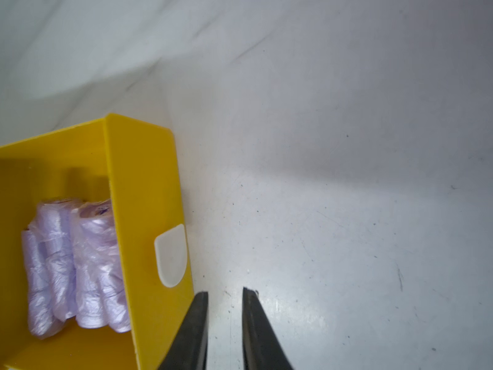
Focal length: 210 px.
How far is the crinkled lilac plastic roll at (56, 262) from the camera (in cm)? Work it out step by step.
Real size ≈ 10.2 cm
Opposite edges: (54, 315), (59, 200)
Size in the image = √((59 - 54)² + (315 - 200)²) = 115 px
Distance from the camera = focal length × real size / size in the image = 210 × 10.2 / 115 = 18.6 cm
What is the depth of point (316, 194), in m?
0.146
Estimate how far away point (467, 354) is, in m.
0.125
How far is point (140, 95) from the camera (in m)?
0.189
